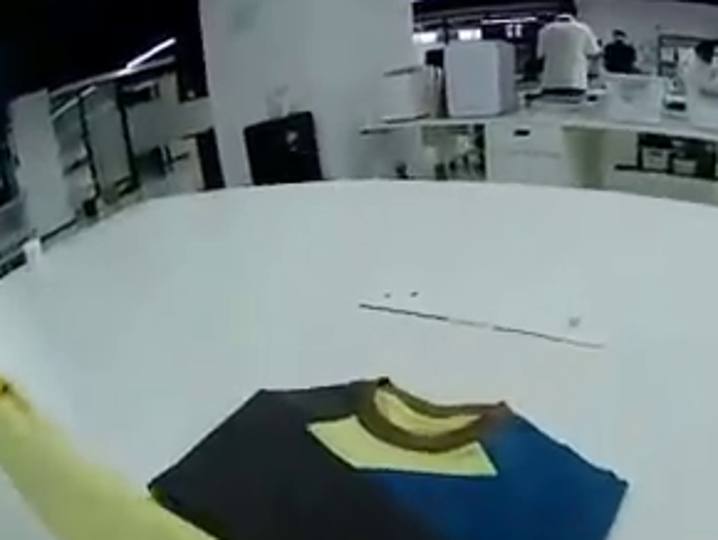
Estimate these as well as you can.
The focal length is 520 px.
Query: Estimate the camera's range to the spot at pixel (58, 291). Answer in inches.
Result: 42.6in.
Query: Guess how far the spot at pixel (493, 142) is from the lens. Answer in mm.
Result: About 2439mm from the camera.
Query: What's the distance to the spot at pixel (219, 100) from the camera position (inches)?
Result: Somewhere near 137.4in.
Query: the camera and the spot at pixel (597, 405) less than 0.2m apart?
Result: no
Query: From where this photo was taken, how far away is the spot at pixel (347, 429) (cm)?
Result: It's 40.2cm away.
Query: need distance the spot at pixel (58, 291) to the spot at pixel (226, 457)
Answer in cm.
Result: My estimate is 92.0cm.
